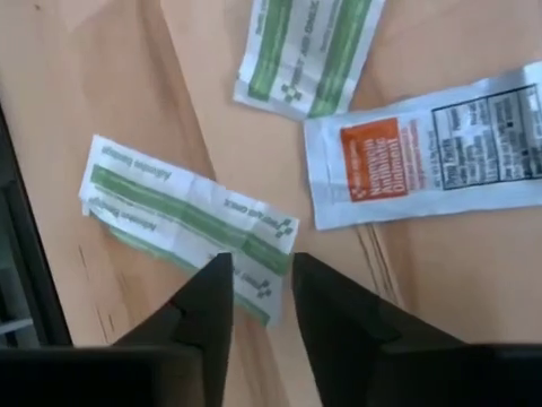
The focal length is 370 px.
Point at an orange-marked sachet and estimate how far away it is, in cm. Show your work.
Location: (429, 143)
Edges: (439, 92), (452, 212)
Size in the image = √((452 - 439)² + (212 - 92)²) = 121 px
Real size ≈ 3.0 cm
Depth = focal length × real size / size in the image = 370 × 3.0 / 121 = 9.2 cm
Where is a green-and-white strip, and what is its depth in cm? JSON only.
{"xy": [169, 209], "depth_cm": 12.8}
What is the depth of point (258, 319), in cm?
11.9
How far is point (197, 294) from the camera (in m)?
0.08
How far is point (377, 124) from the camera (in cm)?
9.7
